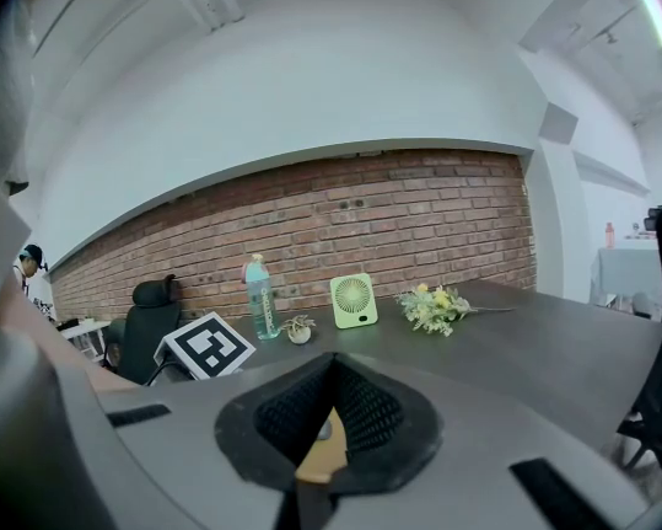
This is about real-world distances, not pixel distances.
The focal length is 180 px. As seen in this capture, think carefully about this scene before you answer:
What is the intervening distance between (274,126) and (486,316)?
1.043 meters

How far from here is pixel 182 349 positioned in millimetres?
131

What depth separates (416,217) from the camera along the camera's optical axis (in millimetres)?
798

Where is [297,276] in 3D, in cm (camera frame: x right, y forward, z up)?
(-15.3, 84.7, -5.1)

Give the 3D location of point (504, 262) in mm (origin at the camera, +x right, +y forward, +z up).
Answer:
(940, 779, 14)

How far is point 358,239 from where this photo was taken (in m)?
0.821

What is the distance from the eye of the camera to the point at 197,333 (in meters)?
0.153

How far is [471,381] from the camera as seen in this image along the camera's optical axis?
22.8 cm

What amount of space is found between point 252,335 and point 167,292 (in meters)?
0.560

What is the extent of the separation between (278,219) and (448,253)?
0.831 metres

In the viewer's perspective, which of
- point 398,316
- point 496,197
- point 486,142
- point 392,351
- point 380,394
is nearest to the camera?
point 380,394

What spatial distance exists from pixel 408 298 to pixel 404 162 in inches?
25.65

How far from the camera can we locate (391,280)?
0.822 metres

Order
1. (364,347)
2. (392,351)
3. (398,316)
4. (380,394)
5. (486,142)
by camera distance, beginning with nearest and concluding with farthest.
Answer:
1. (380,394)
2. (392,351)
3. (364,347)
4. (398,316)
5. (486,142)

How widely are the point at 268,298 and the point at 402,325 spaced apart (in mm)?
416

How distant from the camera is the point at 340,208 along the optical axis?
818 mm

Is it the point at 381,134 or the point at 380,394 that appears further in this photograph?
the point at 381,134

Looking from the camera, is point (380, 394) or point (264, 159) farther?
point (264, 159)

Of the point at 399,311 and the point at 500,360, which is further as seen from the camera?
the point at 399,311

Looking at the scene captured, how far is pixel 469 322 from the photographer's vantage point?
0.413m

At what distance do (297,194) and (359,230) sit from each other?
329 mm

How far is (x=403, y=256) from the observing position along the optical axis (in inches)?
31.98

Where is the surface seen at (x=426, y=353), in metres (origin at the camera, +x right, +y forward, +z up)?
(0.201, 0.342, -0.188)
